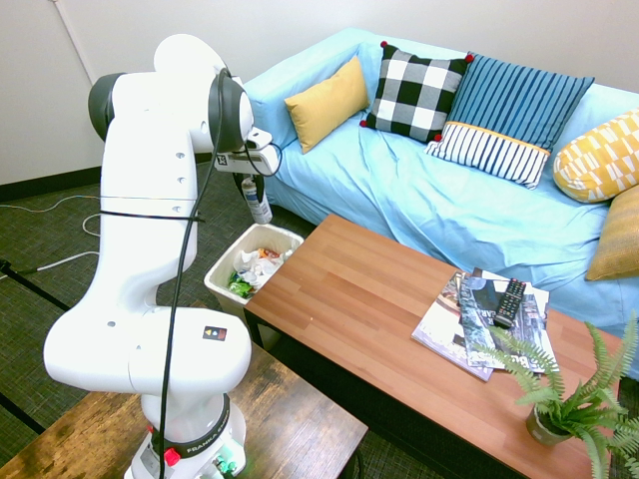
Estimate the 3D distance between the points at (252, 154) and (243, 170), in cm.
6.7
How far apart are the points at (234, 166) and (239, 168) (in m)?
0.02
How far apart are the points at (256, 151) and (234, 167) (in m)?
0.11
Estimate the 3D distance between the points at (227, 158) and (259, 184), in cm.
11.2
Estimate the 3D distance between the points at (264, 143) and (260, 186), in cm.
14.5
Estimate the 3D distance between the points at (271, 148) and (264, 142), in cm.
3.1
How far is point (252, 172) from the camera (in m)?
1.09
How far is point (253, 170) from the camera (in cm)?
108.5
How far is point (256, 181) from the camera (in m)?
1.11
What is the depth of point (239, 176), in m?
1.13
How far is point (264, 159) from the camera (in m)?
1.04
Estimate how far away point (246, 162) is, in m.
1.08
